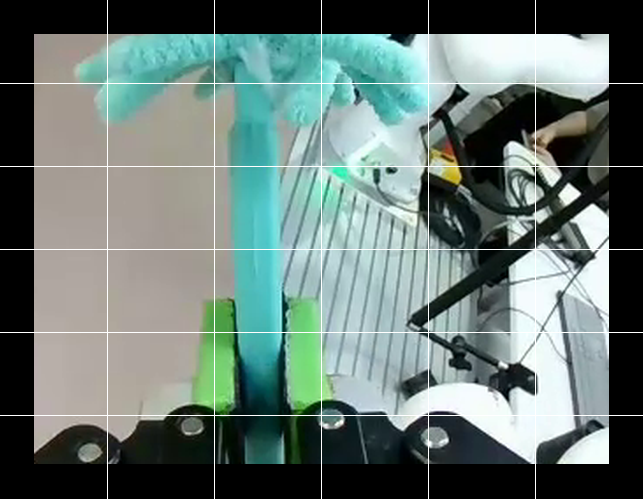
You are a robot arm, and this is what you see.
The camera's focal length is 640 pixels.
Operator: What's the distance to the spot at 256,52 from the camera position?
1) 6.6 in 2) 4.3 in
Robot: 2)
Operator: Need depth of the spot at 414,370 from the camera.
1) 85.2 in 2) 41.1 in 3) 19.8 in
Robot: 2)
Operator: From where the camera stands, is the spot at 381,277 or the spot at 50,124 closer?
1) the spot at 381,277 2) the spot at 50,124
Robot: 2)
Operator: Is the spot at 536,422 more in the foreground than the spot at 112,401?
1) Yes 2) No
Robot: 2)
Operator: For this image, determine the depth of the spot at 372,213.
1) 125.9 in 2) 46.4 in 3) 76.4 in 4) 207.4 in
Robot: 2)
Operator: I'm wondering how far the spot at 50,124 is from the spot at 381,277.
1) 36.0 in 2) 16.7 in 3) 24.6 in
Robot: 3)
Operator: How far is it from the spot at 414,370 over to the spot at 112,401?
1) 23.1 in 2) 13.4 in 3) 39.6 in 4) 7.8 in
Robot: 1)
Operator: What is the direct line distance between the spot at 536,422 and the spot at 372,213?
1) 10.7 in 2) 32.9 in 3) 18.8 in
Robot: 3)
